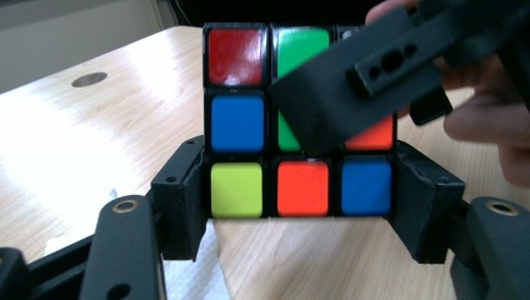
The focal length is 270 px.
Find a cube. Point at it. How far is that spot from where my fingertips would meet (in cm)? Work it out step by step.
Where the fingertips would meet: pixel (288, 154), depth ≈ 11.2 cm
Cube: pixel (239, 119), depth ≈ 7.7 cm
Forward = object depth - fingertip depth = 7.7 - 11.2 = -3.5 cm
Right of the fingertips ≈ -1.7 cm
Down from the fingertips ≈ -1.1 cm
Distance = sqrt(forward^2 + right^2 + down^2) = sqrt((-3.5)^2 + (-1.7)^2 + (-1.1)^2) = 4.0 cm
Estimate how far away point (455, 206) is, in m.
0.068
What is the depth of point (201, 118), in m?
0.288
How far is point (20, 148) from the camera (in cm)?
27.6
